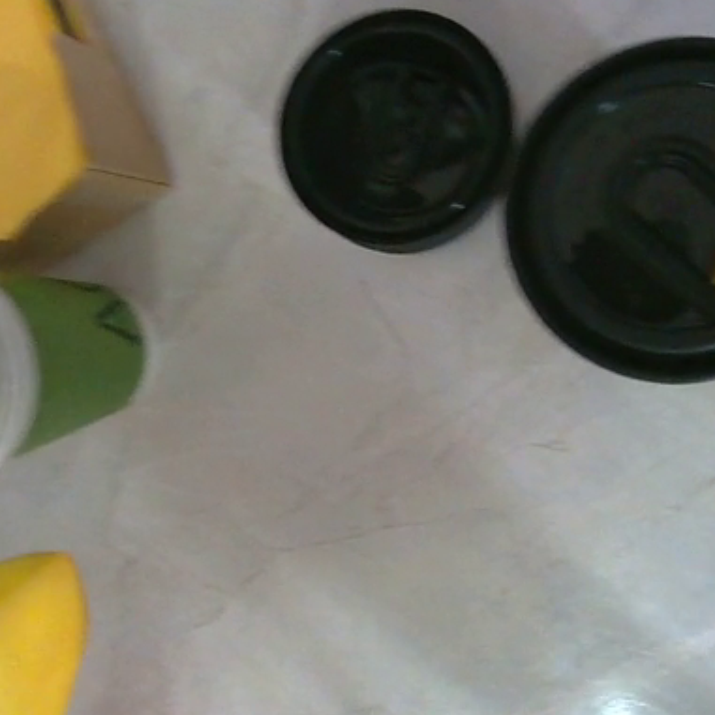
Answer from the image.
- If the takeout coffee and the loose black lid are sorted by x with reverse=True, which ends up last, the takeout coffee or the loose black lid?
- the loose black lid
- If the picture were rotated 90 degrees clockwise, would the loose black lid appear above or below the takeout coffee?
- above
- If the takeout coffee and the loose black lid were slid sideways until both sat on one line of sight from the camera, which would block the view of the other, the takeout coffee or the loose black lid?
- the takeout coffee
